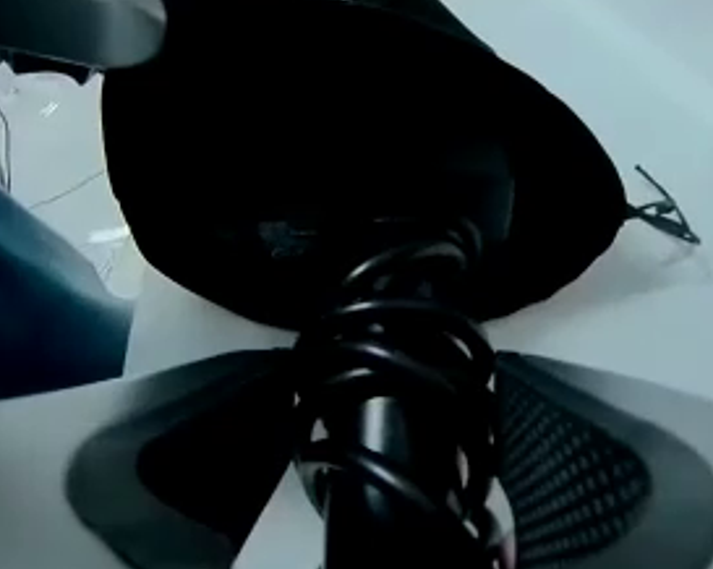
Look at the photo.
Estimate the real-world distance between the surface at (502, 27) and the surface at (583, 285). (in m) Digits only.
0.245
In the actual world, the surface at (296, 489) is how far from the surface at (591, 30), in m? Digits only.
0.368
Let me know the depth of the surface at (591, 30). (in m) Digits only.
0.244
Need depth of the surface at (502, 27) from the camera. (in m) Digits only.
0.269
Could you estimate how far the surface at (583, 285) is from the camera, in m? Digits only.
0.160
